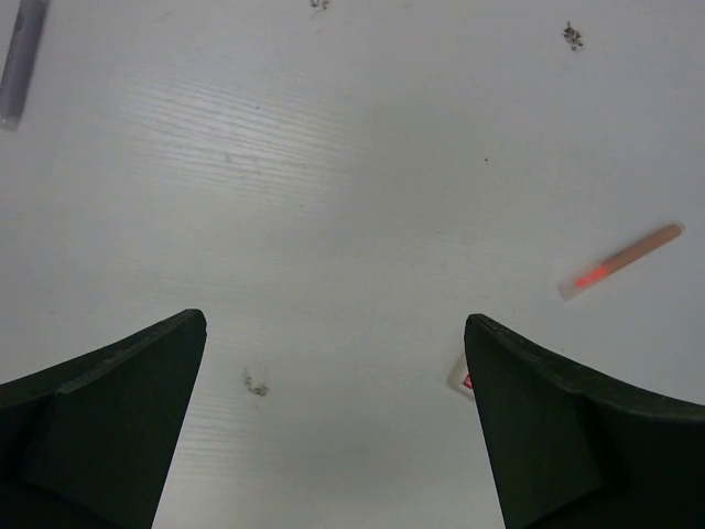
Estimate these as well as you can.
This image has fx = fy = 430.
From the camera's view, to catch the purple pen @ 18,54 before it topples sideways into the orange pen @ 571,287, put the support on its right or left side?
Right
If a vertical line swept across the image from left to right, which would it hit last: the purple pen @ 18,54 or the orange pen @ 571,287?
The orange pen
